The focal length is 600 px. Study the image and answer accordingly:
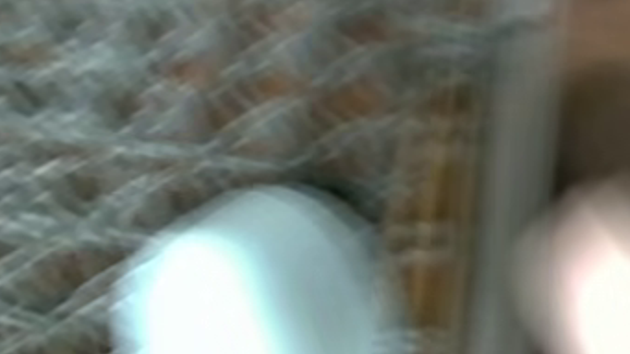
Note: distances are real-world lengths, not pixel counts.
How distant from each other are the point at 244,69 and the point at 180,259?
163 mm

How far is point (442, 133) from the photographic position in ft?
1.156

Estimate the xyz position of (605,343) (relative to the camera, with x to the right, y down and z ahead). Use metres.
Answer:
(0.155, 0.089, 0.313)

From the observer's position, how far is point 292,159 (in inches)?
13.71

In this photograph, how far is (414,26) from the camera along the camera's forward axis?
380 millimetres

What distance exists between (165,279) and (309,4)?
218mm

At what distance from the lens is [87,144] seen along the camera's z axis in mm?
357

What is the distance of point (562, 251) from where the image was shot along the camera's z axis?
33.2 cm

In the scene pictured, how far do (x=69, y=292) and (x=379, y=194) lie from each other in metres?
0.179

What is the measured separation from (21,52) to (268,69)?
15.7cm

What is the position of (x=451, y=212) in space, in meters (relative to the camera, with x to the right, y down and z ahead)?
(0.076, 0.020, 0.335)

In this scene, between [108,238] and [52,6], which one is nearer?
[108,238]

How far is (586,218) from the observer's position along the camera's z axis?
1.115 ft

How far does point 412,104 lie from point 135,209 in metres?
0.172

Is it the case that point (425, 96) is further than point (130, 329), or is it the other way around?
point (425, 96)

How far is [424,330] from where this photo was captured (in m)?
0.310

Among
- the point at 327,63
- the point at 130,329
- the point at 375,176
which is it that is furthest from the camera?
the point at 327,63

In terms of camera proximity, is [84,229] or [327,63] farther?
[327,63]

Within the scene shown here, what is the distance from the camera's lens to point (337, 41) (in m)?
0.379

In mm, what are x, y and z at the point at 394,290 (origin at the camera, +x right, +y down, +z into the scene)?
(42, 61, 317)

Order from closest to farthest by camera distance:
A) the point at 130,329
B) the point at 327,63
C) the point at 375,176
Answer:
1. the point at 130,329
2. the point at 375,176
3. the point at 327,63

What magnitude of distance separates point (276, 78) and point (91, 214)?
0.135 meters

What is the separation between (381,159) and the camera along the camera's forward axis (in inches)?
13.66
